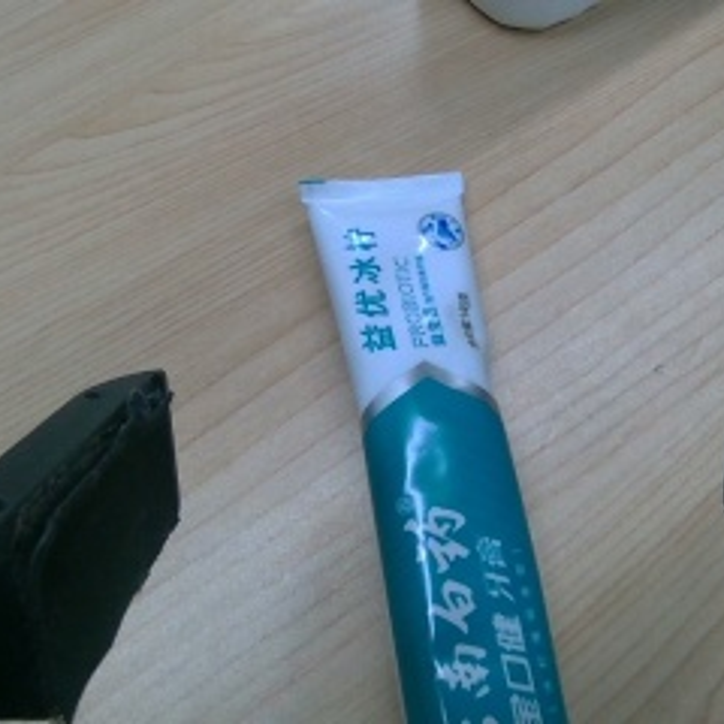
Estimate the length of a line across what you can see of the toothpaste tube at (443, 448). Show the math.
Physical size ≈ 3.2 cm
Endpoints: (368, 464), (504, 437)
Size in pixels = sqrt((504 - 368)^2 + (464 - 437)^2) = 139 px
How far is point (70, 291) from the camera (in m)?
0.192
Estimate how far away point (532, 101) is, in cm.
20.3
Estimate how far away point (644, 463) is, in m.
0.161
